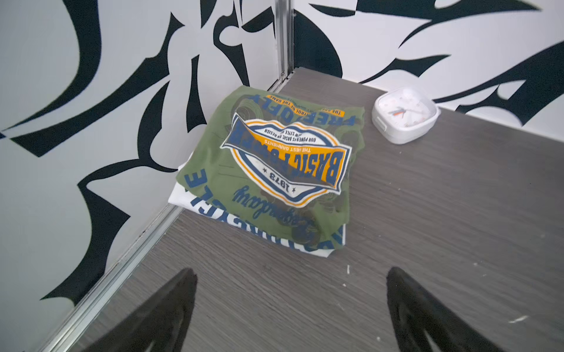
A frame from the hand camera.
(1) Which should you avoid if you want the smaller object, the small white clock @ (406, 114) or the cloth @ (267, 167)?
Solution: the cloth
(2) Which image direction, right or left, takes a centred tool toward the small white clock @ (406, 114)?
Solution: right
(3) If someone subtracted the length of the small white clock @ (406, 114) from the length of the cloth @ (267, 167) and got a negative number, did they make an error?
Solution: yes
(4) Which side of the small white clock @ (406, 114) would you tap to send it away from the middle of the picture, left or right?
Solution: left
